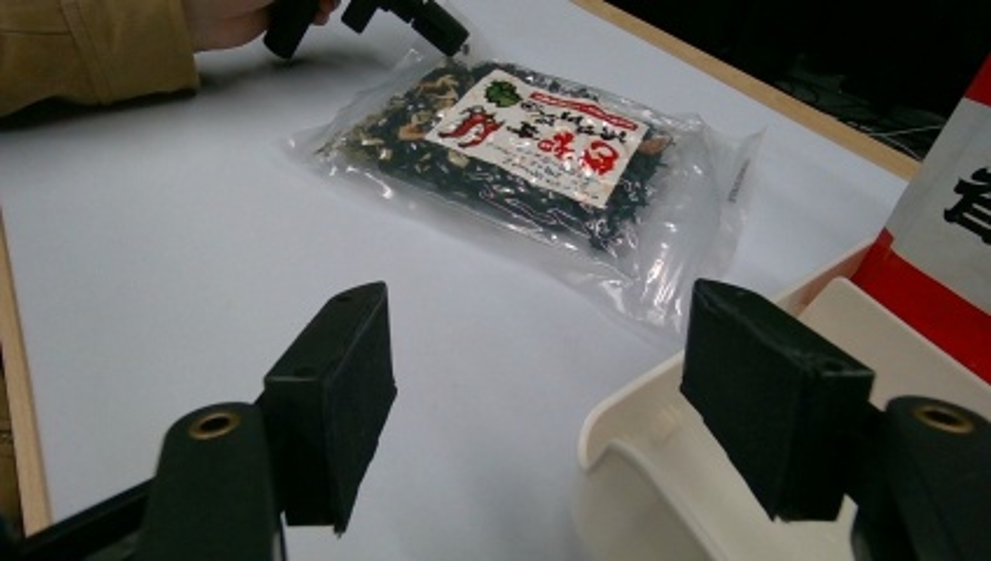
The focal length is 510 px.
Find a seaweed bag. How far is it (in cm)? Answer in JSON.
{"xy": [599, 176], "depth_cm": 30.8}
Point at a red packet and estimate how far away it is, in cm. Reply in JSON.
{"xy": [924, 274], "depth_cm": 20.5}
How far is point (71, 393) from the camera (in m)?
0.219
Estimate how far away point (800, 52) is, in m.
1.876
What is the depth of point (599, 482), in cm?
14.4
